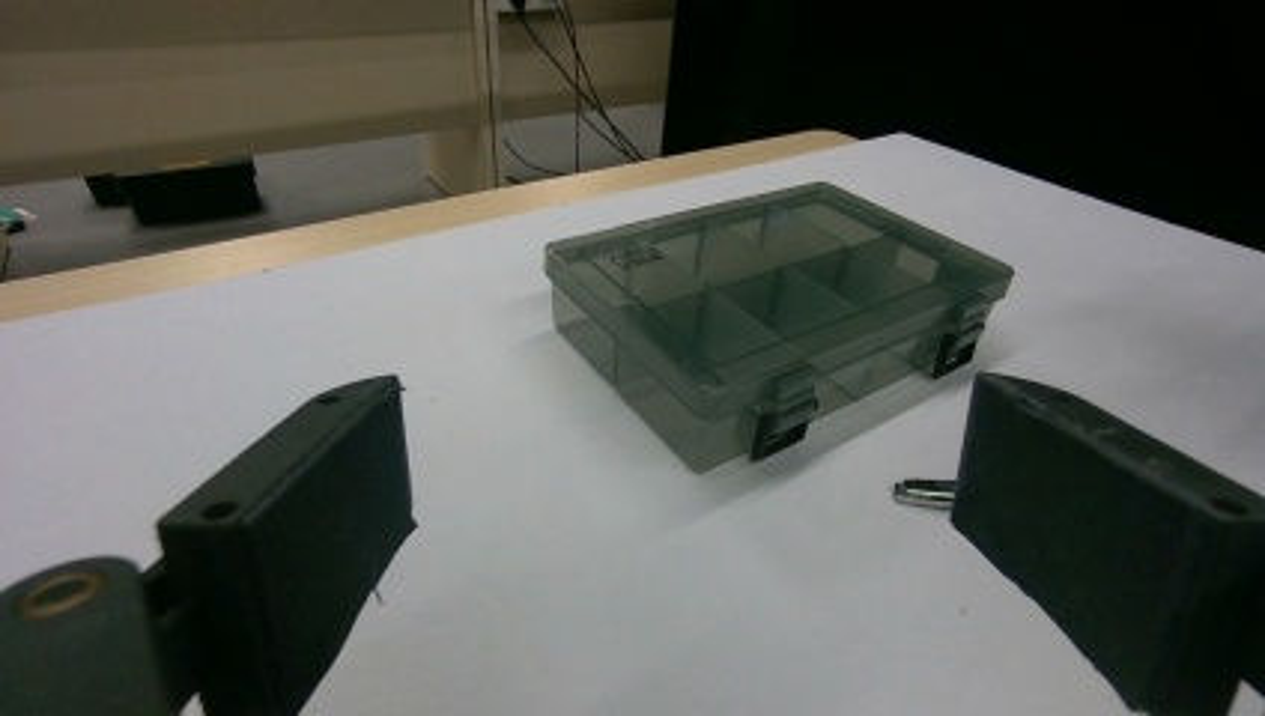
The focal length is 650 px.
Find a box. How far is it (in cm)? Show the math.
Pixel: (777, 305)
Edge pixels: (591, 364), (1013, 269)
Span in pixels = sqrt((1013 - 591)^2 + (364 - 269)^2) = 433 px
True span: about 21.3 cm
Depth = focal length * true span / span in pixels = 650 * 21.3 / 433 = 32.0 cm
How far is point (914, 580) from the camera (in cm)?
22.3
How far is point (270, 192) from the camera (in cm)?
205.7
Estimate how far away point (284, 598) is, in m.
0.07
